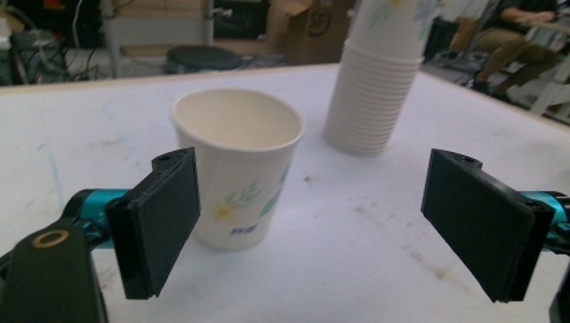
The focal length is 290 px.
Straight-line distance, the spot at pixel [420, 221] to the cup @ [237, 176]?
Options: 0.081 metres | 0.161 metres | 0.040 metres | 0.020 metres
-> 0.161 metres
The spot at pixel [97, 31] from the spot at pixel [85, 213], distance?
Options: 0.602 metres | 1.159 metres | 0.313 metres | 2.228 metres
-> 2.228 metres
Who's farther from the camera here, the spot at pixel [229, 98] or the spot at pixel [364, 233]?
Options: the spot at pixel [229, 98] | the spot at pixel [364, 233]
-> the spot at pixel [364, 233]
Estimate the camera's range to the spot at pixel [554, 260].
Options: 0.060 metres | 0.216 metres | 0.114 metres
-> 0.216 metres
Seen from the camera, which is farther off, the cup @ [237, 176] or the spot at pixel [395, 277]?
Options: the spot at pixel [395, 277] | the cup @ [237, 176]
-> the spot at pixel [395, 277]
